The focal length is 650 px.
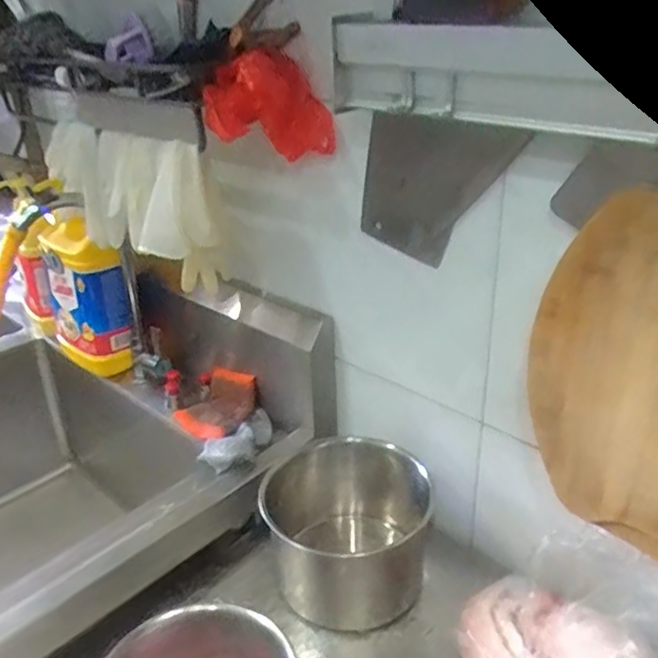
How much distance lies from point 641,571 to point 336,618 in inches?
11.41

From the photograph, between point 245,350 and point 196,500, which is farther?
point 245,350

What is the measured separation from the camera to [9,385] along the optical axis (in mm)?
1130

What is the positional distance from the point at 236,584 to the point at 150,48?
56.7 centimetres

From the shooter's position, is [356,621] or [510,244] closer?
[510,244]

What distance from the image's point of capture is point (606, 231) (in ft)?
1.401

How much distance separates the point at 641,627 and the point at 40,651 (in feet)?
1.699

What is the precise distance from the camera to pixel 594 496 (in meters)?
0.513

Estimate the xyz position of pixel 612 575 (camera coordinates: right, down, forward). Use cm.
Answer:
(24.6, 21.4, 56.3)

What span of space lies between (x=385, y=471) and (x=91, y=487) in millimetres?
681

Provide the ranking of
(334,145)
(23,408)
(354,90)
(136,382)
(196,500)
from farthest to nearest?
(23,408)
(136,382)
(196,500)
(334,145)
(354,90)

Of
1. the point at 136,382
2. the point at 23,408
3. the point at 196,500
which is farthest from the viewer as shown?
the point at 23,408

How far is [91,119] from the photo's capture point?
0.732 meters

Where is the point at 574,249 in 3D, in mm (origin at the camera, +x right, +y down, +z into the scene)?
(172, -56, 454)

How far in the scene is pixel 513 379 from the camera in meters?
0.631

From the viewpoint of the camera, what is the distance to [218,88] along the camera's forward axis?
587mm

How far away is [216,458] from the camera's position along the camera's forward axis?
0.751m

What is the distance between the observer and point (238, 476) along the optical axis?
731mm

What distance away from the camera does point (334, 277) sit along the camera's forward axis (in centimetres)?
79.7

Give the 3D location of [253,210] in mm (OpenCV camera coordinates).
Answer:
(-88, -138, 754)

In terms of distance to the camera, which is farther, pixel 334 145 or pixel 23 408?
pixel 23 408

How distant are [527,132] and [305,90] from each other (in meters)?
0.228

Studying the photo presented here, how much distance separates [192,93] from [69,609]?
1.613ft
